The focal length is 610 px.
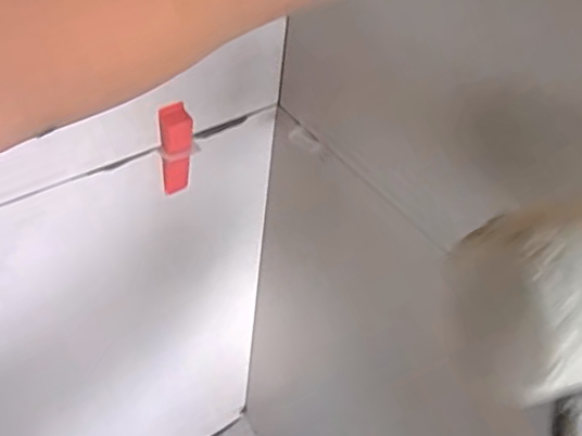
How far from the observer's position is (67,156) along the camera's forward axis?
0.423m

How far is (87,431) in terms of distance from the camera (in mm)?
649

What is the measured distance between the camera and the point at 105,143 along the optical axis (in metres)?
0.438

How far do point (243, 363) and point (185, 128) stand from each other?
1.348 ft

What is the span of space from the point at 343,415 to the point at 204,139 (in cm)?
54.7

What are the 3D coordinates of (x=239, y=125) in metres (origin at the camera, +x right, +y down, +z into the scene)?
(-0.044, -0.078, 0.512)

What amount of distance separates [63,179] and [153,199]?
8.5cm

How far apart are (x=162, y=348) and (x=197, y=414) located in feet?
0.739

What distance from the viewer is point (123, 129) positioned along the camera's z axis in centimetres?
44.0

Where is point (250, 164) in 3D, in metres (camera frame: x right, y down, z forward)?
(-0.037, -0.048, 0.547)

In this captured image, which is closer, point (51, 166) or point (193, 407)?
point (51, 166)

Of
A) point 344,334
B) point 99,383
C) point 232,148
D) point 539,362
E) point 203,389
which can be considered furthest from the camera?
point 344,334

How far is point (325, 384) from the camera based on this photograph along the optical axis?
2.963 ft

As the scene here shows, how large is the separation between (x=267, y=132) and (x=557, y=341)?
383 millimetres

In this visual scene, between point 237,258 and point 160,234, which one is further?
point 237,258

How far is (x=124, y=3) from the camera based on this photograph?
8.28 inches

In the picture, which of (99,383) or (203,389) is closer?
(99,383)

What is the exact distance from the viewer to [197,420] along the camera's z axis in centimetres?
82.8

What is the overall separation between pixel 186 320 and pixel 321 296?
12.83 inches

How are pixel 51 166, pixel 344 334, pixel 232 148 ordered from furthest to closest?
pixel 344 334, pixel 232 148, pixel 51 166

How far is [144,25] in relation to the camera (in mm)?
219

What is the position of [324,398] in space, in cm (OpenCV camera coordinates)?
(4.9, 26.8, 89.9)
